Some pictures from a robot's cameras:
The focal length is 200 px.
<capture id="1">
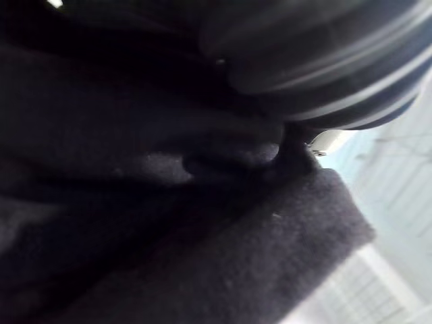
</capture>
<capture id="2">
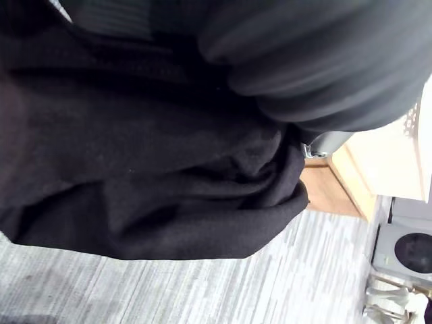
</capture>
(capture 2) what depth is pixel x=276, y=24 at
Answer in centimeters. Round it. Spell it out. ten centimetres
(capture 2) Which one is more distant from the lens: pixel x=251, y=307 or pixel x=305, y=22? pixel x=251, y=307
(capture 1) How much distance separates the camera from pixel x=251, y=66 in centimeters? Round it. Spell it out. seven centimetres
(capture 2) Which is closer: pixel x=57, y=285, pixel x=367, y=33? pixel x=367, y=33
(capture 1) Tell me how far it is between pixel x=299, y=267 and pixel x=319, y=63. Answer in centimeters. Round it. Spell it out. seven centimetres
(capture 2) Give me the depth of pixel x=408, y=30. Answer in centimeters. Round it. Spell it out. nine centimetres
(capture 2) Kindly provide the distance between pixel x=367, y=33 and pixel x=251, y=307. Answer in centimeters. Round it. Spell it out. one hundred ten centimetres
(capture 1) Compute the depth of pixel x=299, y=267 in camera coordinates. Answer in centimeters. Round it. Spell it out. eight centimetres
